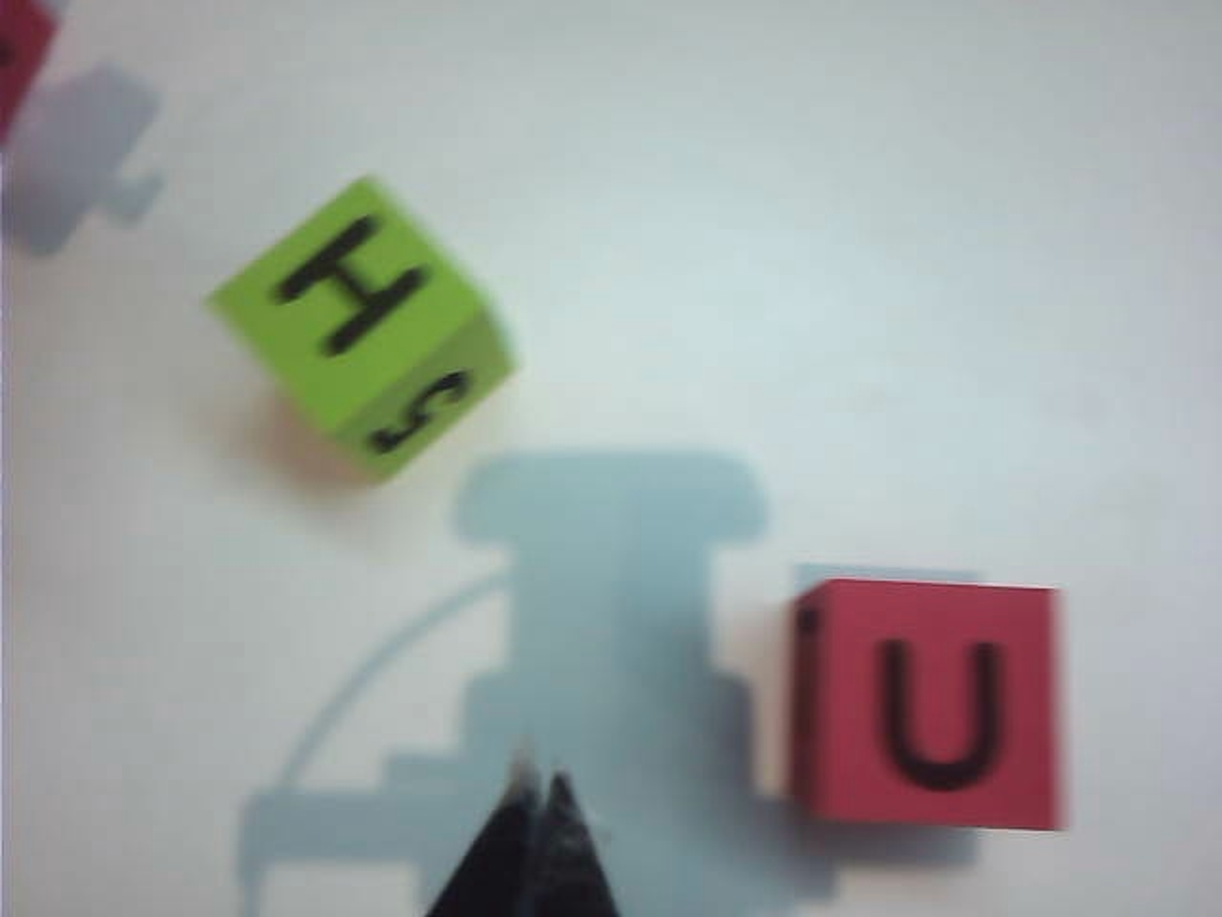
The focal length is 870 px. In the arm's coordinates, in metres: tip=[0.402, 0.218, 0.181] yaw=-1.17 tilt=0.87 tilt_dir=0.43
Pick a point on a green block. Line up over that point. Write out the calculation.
Green block: pixel (371, 329)
Spot straight below the gripper: (608, 766)
Gap right in the image ≈ -0.058 m
Gap up in the image ≈ 0.101 m
Image right, in the arm's axes = (cos(yaw), sin(yaw)) = (cos(-1.17), sin(-1.17)) = (0.390, -0.921)
Image up, in the arm's axes = (-sin(yaw), cos(yaw)) = (0.921, 0.390)
Move = gap right × image right + gap up × image up = -0.058 × (0.390, -0.921) + 0.101 × (0.921, 0.390) = (0.070, 0.093) m
Target = tip + move = (0.402, 0.218) + (0.070, 0.093) = (0.472, 0.311) m
Distance to move = √(0.070² + 0.093²) = 0.116 m
Lined up already (within 0.02 m)? 0.116 ≥ 0.02, so no
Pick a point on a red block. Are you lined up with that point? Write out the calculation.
Red block: pixel (923, 679)
Spot straight below the gripper: (608, 766)
Gap right in the image ≈ 0.071 m
Gap up in the image ≈ 0.021 m
Image right, in the arm's axes = (cos(yaw), sin(yaw)) = (cos(-1.17), sin(-1.17)) = (0.390, -0.921)
Image up, in the arm's axes = (-sin(yaw), cos(yaw)) = (0.921, 0.390)
Move = gap right × image right + gap up × image up = 0.071 × (0.390, -0.921) + 0.021 × (0.921, 0.390) = (0.047, -0.057) m
Target = tip + move = (0.402, 0.218) + (0.047, -0.057) = (0.449, 0.161) m
Distance to move = √(0.047² + (-0.057)²) = 0.074 m
Lined up (within 0.02 m)? 0.074 ≥ 0.02, so no
